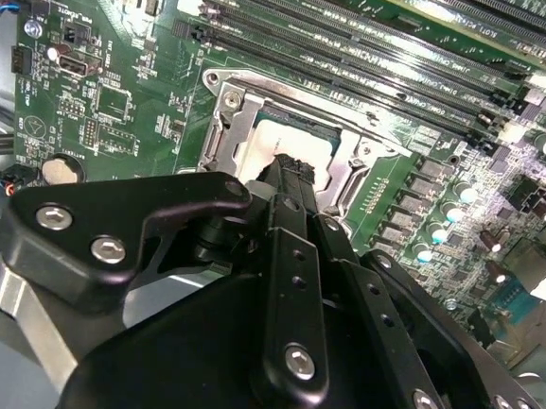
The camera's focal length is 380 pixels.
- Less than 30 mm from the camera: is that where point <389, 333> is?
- no
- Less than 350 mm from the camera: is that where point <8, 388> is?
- yes
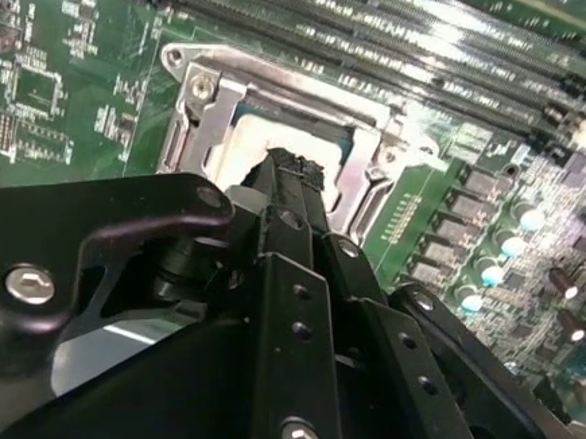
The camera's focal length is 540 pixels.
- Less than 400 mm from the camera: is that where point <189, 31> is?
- yes
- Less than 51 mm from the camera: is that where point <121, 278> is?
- no
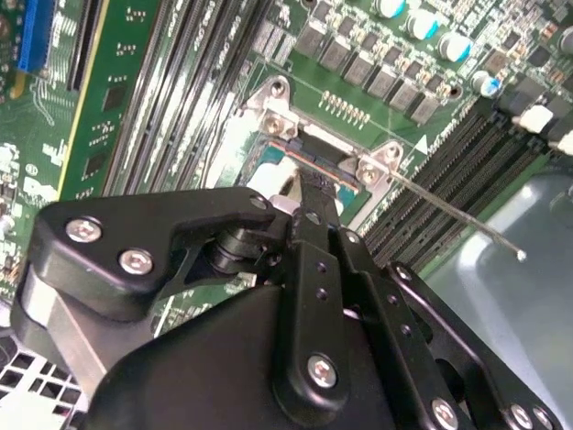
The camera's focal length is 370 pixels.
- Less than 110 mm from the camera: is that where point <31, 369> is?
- no
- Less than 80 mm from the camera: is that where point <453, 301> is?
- no
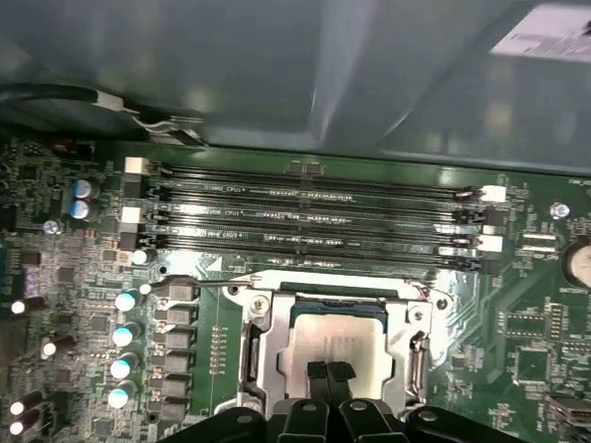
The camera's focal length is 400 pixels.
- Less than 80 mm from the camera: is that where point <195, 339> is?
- no
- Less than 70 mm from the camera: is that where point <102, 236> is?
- no
